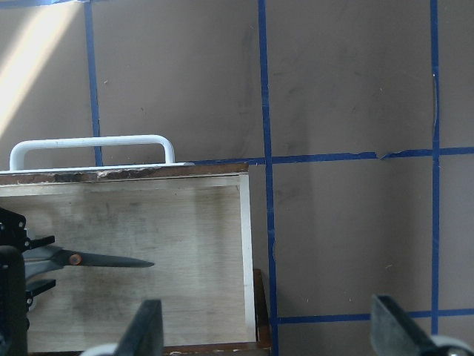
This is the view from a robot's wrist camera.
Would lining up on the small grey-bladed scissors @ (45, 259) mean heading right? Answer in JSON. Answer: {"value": false}
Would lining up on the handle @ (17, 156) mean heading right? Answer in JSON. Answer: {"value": false}
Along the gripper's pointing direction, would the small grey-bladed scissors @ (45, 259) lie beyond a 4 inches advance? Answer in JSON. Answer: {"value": true}
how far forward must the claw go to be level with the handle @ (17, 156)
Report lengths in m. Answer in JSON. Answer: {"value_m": 0.191}
